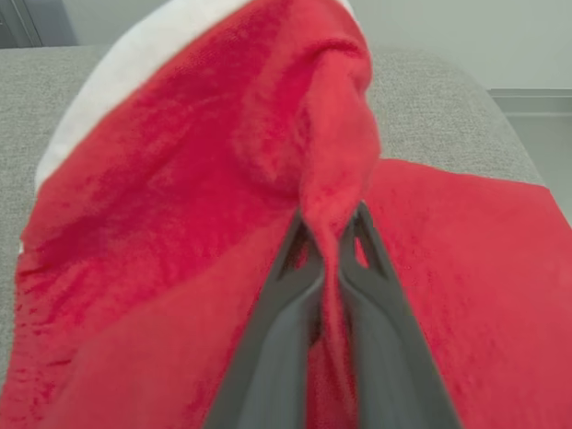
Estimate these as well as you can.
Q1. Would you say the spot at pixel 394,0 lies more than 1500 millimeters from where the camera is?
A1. nope

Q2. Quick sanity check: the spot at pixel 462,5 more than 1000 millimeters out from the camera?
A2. nope

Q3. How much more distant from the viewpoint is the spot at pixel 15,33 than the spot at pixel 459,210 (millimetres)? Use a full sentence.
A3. Along the optical axis, the spot at pixel 15,33 is offset behind the spot at pixel 459,210 by 340 millimeters.

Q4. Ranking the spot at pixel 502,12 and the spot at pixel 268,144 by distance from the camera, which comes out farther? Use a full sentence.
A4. Comparing how far the spot at pixel 502,12 and the spot at pixel 268,144 are from the camera, the farther is the spot at pixel 502,12.

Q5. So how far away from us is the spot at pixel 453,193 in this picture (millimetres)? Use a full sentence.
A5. The spot at pixel 453,193 has a depth from the camera of 249 millimeters.

